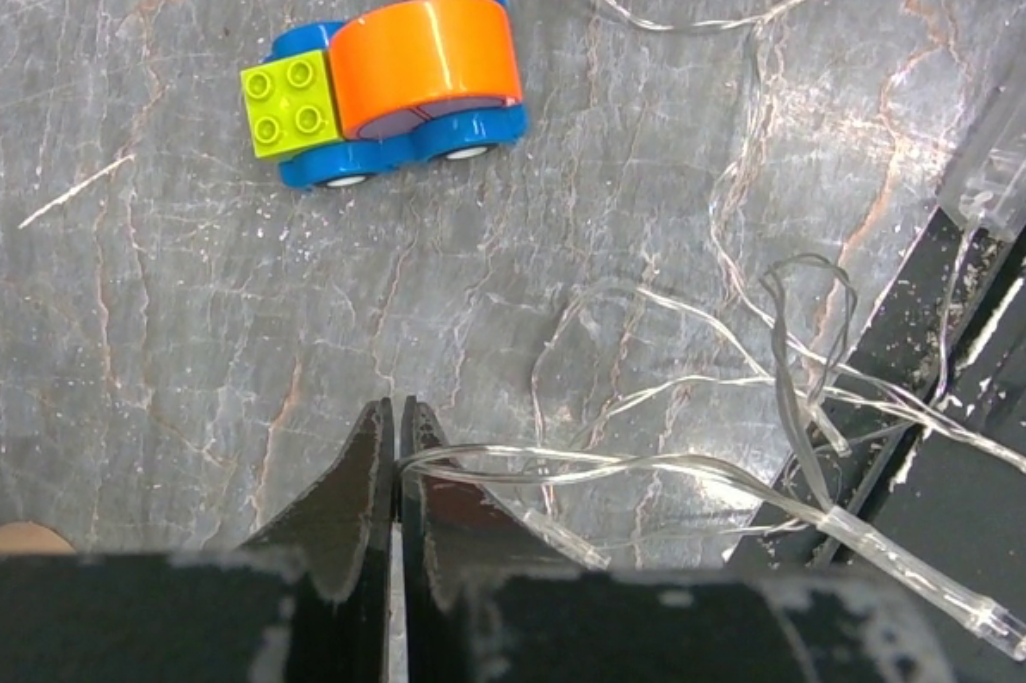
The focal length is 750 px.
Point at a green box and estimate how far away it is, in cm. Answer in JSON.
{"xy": [288, 83], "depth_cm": 26.1}
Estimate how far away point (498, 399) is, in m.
0.291
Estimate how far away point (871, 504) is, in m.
0.259
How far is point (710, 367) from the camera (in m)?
0.270
